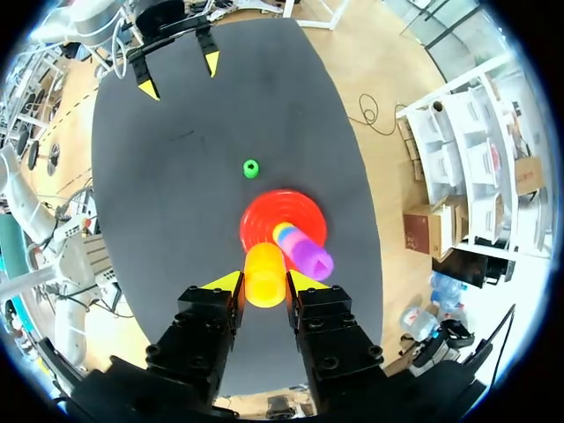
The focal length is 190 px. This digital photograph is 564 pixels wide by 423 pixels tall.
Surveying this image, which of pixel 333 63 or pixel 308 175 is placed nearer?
pixel 308 175

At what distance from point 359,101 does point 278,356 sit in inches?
59.68

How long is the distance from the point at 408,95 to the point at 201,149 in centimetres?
185.5

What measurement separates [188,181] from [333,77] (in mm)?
1309

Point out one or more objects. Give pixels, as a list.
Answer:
- orange cylinder (264, 276)

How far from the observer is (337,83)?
108.5 cm

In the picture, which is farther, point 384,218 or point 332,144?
point 384,218

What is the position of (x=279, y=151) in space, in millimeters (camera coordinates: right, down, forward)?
(16, -112, 369)

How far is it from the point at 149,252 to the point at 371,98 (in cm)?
160.5

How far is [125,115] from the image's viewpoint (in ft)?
1.087

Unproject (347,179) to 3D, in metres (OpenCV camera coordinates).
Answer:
(0.166, -0.058, 0.383)

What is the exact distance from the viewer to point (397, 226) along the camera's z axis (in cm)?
116.3

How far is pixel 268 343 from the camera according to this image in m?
0.385

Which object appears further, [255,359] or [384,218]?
[384,218]

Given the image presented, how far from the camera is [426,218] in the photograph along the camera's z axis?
0.945 meters

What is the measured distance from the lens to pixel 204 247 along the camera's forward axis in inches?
14.33

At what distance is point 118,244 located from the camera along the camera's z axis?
346 millimetres

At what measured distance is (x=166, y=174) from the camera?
0.351m
